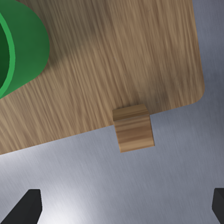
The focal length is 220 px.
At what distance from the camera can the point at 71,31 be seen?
19.8 centimetres

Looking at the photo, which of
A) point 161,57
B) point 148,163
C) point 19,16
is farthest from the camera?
point 148,163

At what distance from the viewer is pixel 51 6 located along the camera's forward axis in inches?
7.52

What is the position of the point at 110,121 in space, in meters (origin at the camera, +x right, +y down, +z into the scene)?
(-0.001, 0.010, 0.226)

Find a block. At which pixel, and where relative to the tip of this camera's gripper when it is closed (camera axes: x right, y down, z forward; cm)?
(133, 128), offset (0.9, -3.8, 6.0)

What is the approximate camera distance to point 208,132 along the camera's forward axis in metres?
0.234

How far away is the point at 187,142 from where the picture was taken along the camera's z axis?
9.32 inches

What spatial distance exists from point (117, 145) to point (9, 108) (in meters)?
0.114

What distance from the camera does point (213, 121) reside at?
0.230 meters

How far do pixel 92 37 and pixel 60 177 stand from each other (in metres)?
0.151

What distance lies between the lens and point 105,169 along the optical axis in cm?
24.5

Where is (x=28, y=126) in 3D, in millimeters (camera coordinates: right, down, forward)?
(-84, 15, 226)

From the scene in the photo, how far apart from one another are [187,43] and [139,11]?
52mm

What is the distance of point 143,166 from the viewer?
245 mm

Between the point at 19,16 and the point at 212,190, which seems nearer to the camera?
the point at 19,16

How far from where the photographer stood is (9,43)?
0.402ft

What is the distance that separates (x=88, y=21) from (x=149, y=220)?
23.0cm

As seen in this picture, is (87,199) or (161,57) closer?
(161,57)
